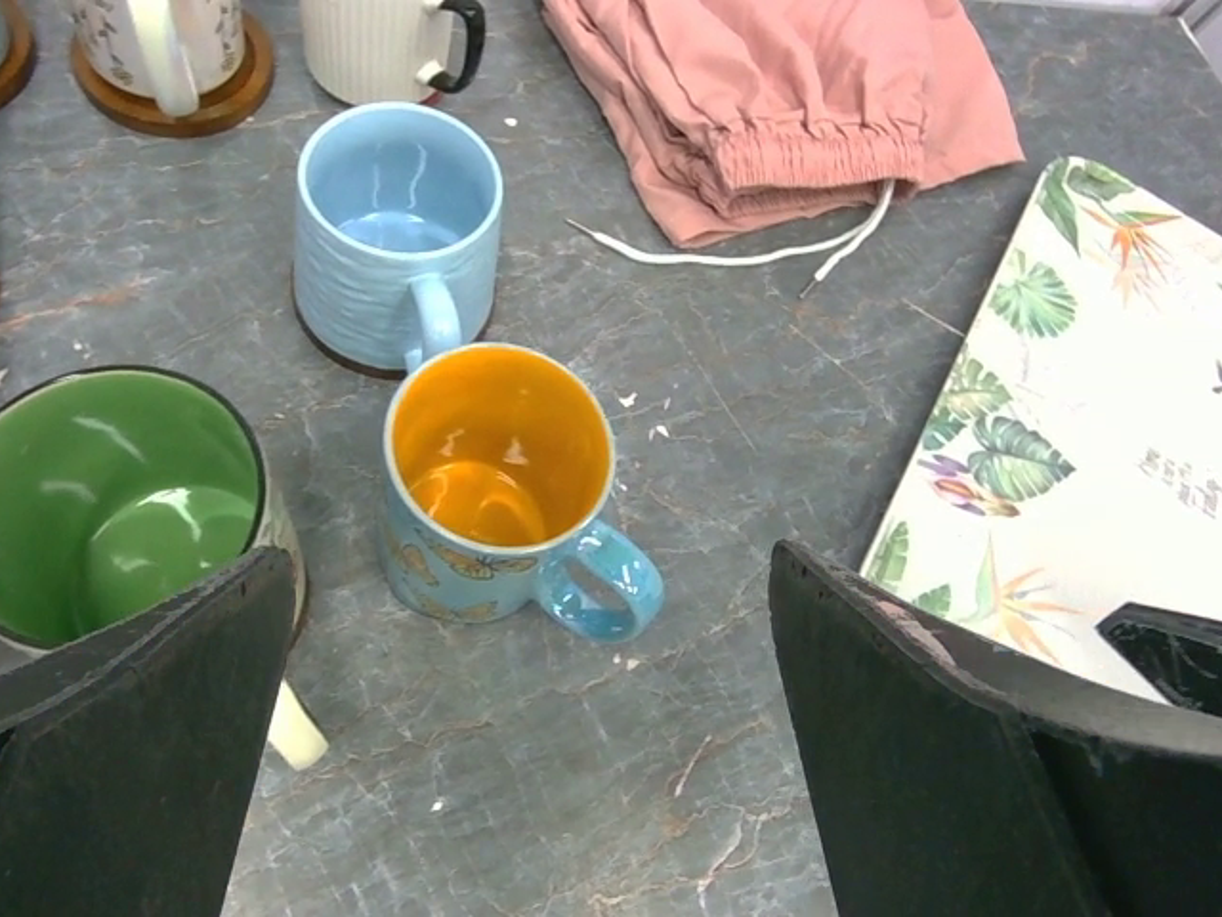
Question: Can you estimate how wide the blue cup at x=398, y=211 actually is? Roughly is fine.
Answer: 3 inches.

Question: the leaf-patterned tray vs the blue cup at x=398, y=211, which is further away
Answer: The leaf-patterned tray.

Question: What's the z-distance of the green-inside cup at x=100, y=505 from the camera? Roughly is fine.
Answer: 14 inches.

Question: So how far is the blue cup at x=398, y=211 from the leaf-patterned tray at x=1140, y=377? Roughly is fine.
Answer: 19 inches.

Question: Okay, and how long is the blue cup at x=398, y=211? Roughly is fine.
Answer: 5 inches.

